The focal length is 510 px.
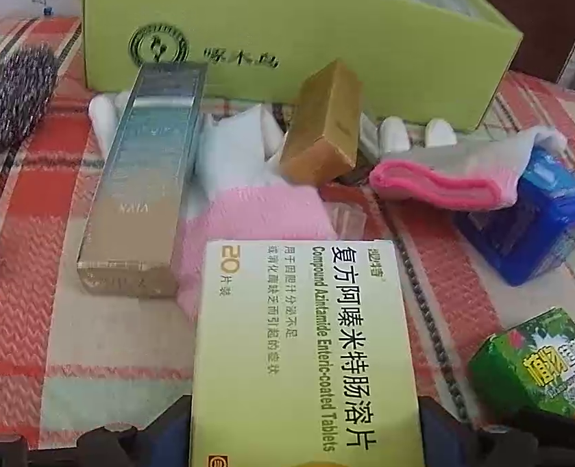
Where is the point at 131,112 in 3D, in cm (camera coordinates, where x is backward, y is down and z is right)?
(-24.6, -6.2, -7.9)

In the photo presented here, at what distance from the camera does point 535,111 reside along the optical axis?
0.426 meters

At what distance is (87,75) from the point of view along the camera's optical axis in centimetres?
29.3

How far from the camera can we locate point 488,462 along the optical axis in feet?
0.267

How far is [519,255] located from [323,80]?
144 millimetres

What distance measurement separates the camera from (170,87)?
10.23 inches

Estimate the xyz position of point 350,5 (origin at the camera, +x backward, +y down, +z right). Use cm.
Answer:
(-27.8, -13.6, 3.6)

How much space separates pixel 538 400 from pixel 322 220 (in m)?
0.115

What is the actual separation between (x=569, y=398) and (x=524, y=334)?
1.36 inches

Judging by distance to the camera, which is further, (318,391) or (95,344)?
(95,344)

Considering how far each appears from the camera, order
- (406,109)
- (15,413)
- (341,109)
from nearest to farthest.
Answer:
(15,413)
(341,109)
(406,109)

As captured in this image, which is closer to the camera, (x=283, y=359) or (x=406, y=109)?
(x=283, y=359)

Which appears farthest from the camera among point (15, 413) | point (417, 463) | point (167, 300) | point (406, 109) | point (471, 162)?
point (406, 109)

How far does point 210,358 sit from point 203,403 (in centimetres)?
1.3

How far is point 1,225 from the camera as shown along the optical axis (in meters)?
0.214

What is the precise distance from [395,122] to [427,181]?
0.102 meters

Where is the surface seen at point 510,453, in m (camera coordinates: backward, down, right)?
(-0.083, 0.041, 0.042)

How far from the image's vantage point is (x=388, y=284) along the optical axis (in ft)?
0.496

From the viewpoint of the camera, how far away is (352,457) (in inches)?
4.75

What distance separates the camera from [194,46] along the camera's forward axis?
290 mm

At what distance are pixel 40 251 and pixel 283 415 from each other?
14.1cm

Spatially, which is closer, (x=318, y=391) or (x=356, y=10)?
(x=318, y=391)

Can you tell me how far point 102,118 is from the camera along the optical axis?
0.255 m
